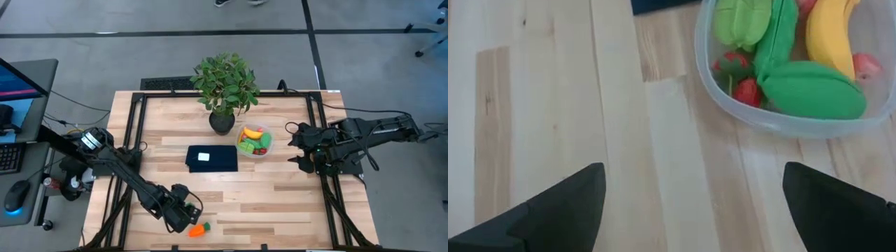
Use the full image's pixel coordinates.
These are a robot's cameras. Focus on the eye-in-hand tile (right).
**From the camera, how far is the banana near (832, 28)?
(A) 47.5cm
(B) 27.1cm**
B

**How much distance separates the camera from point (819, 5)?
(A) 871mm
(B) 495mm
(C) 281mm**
C

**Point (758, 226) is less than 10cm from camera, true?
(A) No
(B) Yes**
A

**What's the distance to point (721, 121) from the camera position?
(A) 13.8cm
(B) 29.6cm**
B

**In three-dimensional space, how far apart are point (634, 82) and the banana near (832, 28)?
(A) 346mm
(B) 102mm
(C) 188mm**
C

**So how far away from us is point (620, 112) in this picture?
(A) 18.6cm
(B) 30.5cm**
B

